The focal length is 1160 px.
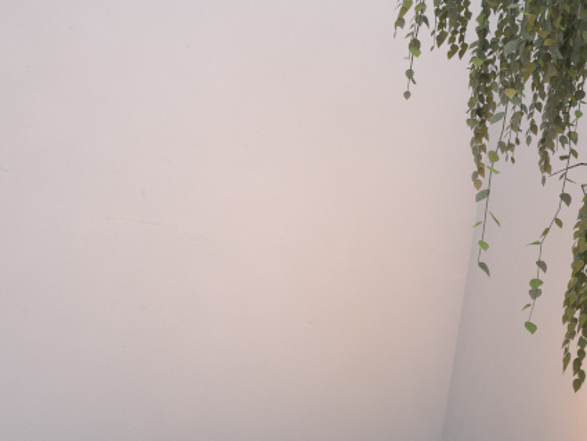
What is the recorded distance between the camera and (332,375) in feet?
14.9

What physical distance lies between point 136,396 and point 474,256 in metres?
1.40

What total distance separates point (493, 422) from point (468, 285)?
598 mm

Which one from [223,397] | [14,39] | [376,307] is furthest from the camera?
[376,307]

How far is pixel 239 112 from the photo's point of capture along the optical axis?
434 cm

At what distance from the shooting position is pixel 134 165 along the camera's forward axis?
4176 millimetres

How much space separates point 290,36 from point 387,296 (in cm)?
102

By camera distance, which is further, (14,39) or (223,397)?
(223,397)

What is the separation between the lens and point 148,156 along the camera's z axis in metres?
4.20

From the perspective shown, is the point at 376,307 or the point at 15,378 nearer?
the point at 15,378

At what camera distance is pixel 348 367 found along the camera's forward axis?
15.0ft

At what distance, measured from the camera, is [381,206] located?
4.63 m

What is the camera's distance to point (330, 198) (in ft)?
14.8

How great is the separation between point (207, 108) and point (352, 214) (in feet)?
2.15

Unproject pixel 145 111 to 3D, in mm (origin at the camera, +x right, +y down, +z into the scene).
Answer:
(-447, -345, 4192)

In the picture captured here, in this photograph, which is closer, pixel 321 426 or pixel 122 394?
pixel 122 394

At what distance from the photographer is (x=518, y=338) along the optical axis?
447 centimetres

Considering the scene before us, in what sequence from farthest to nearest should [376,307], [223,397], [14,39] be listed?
[376,307], [223,397], [14,39]

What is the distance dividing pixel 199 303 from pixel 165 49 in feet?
2.77

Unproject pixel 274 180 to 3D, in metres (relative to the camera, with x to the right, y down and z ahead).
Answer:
(-0.06, -0.14, 4.41)

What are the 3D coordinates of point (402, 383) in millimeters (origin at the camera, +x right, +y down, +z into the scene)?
(412, 636, 4681)

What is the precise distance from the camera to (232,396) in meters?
4.34

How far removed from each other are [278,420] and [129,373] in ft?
1.85
